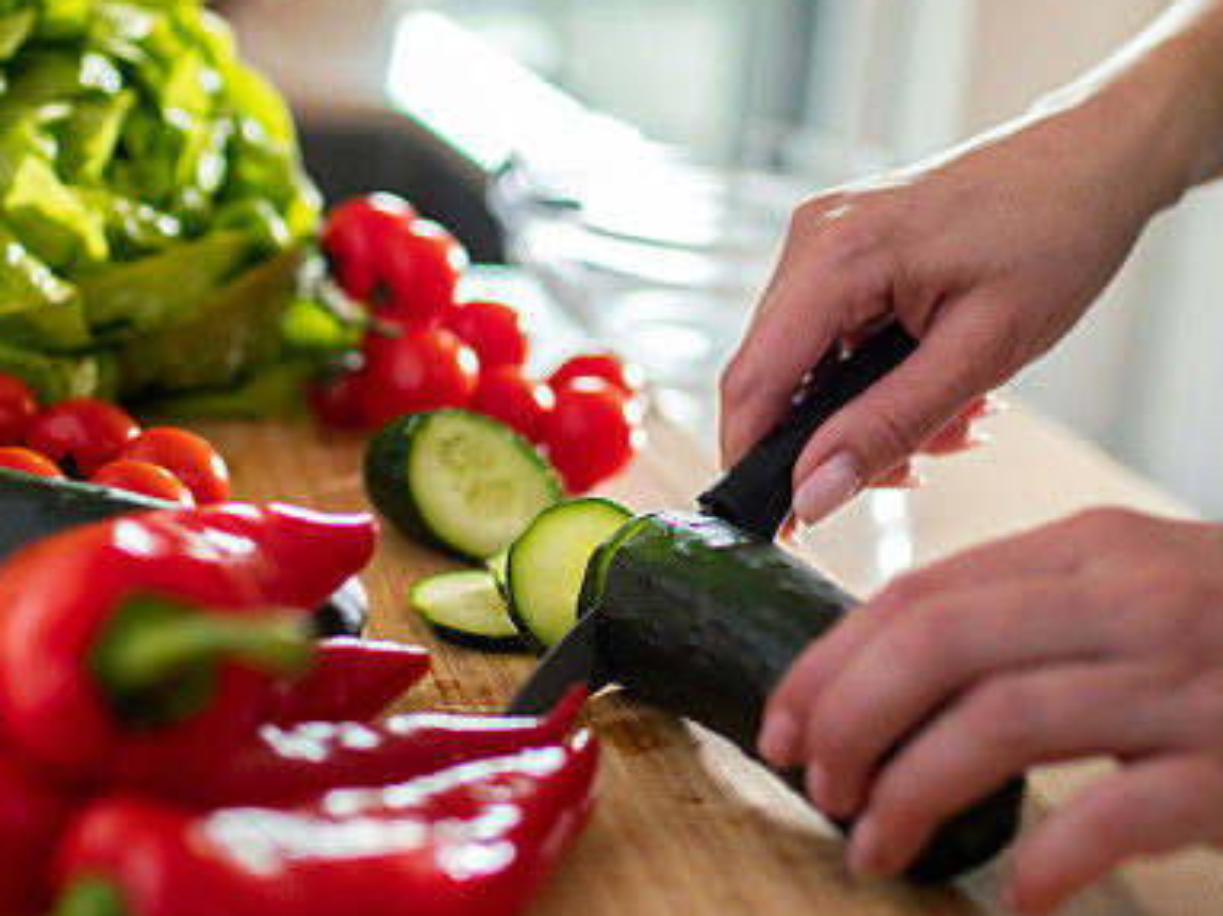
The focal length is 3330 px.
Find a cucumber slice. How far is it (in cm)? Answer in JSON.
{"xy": [458, 480], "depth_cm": 83.9}
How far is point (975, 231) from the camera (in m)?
0.795
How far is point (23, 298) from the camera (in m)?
0.871
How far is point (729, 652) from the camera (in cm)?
68.3
